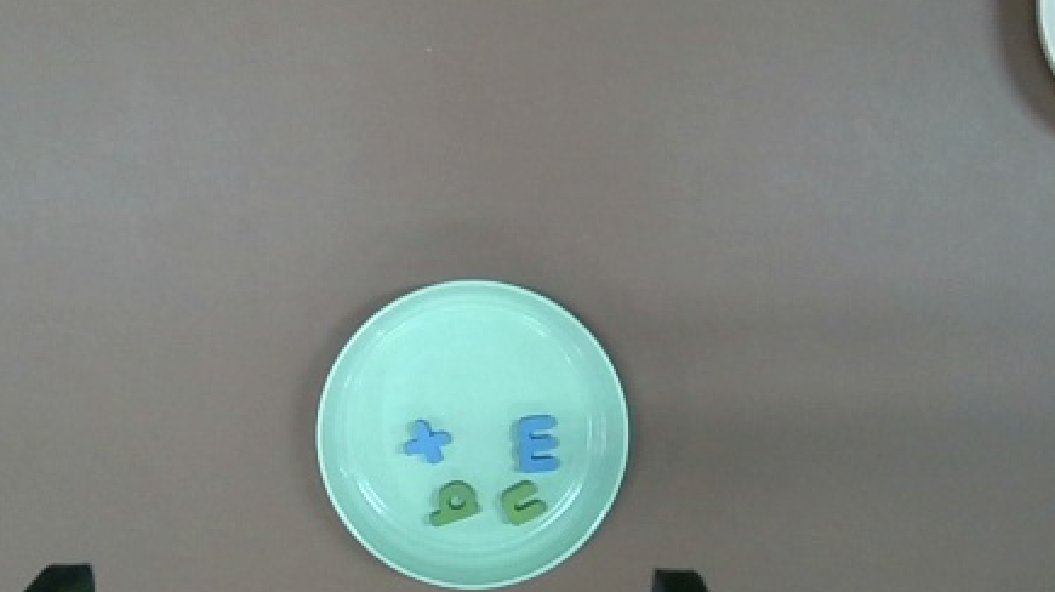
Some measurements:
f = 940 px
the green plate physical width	19.9 cm.
